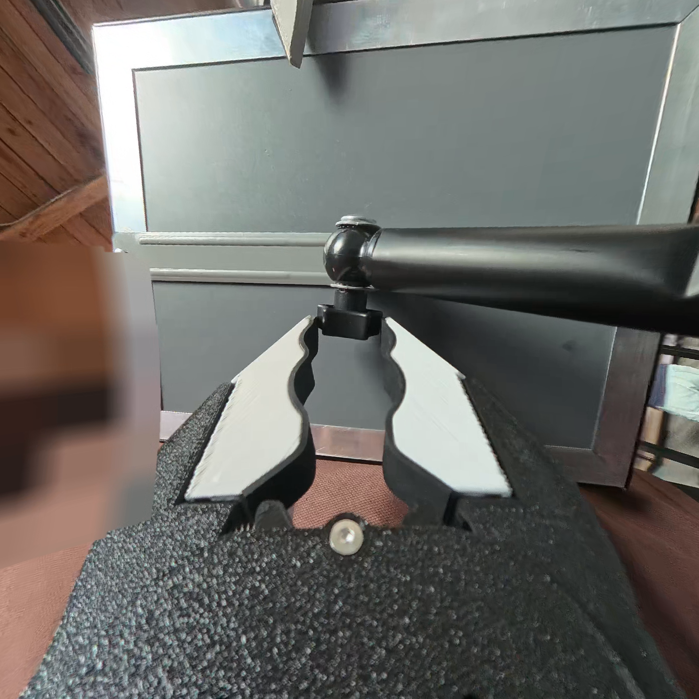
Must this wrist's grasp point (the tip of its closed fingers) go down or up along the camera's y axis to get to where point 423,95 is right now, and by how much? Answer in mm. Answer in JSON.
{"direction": "up", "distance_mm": 108}

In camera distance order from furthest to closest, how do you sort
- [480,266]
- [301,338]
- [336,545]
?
[301,338] > [480,266] > [336,545]

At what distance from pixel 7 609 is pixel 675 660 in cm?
33.5

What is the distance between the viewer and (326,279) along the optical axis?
0.166 meters

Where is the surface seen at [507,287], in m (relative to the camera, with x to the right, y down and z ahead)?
(0.047, -0.019, 0.088)

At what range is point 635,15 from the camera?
0.120 meters

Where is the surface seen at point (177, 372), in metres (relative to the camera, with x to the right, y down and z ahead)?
(-0.114, 0.015, 0.194)

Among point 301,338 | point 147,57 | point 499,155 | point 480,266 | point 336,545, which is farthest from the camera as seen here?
point 147,57

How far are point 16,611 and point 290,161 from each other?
0.297 metres

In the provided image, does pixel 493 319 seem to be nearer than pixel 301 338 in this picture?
No

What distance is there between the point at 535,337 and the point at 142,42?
10.33 inches

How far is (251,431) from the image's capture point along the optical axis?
0.249 ft

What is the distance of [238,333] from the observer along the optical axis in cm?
18.3

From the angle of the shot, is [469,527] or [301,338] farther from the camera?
[301,338]

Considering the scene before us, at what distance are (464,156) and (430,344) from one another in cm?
9.3

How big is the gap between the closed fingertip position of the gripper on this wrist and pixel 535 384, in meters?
0.103

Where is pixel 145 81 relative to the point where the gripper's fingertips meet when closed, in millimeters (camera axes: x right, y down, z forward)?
(-115, -138, 14)

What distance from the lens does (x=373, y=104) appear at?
0.479ft

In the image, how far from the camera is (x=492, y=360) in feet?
0.511

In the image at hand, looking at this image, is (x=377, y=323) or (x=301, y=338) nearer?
(x=301, y=338)

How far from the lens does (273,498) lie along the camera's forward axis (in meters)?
0.067

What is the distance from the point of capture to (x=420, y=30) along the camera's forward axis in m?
0.137

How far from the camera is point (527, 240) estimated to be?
84 millimetres

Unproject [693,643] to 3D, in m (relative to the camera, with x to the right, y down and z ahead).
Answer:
(0.149, 0.127, 0.127)

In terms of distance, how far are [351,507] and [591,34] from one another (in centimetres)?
25.0

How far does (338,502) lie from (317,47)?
0.785ft

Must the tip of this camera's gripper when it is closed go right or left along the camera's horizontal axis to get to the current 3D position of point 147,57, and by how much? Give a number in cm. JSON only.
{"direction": "left", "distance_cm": 11.1}
